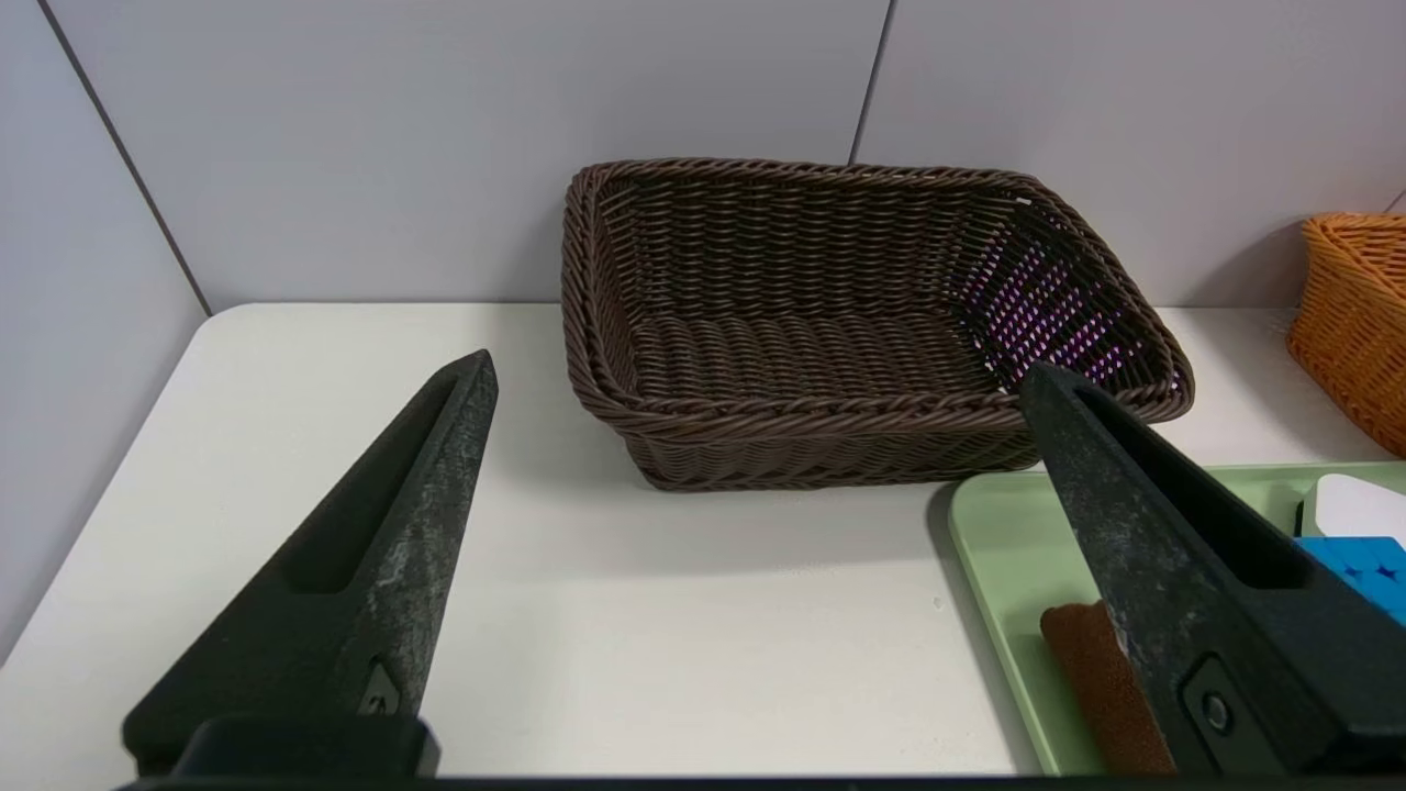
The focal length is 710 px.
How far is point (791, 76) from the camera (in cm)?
38.7
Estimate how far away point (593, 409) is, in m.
0.289
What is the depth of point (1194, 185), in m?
0.465
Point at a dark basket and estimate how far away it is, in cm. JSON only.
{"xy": [857, 319], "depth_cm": 47.9}
